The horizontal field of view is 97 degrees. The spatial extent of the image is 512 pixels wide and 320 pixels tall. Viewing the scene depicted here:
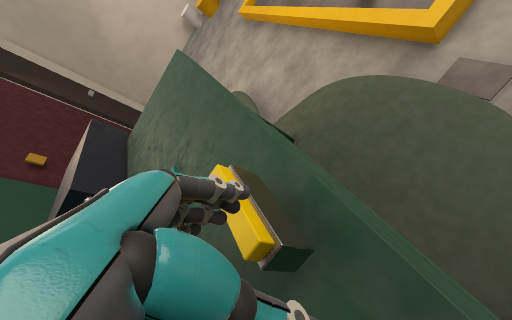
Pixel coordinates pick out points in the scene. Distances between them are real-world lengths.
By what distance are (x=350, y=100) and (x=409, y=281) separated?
4.035 ft

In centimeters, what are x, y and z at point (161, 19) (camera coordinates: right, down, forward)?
(-183.5, -272.8, 443.3)

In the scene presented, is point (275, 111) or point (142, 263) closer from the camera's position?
point (142, 263)

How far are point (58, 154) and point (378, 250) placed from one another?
2.939 m

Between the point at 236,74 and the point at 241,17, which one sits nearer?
the point at 236,74

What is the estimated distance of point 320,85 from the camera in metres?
1.609

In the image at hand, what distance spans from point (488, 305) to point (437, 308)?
32.70 inches

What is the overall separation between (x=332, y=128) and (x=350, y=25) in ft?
2.497

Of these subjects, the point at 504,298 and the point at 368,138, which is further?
the point at 368,138

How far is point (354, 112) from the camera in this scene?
3.964 ft

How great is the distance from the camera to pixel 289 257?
7.47 inches

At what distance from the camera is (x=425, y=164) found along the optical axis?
89.8cm

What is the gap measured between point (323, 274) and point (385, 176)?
0.910m

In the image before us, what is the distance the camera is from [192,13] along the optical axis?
427.4 cm

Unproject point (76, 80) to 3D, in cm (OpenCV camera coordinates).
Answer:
(-319.1, -141.3, 405.9)

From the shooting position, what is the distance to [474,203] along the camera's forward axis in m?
0.764

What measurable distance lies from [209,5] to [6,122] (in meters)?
3.326

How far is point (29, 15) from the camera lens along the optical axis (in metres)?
3.684

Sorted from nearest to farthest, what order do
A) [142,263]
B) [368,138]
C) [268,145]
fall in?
1. [142,263]
2. [268,145]
3. [368,138]

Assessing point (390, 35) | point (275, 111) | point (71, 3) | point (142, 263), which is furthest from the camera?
point (71, 3)

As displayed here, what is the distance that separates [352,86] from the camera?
128.6cm

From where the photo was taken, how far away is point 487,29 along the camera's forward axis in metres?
1.001

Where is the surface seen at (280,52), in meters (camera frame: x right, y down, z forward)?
(0.227, -0.998, 2.119)
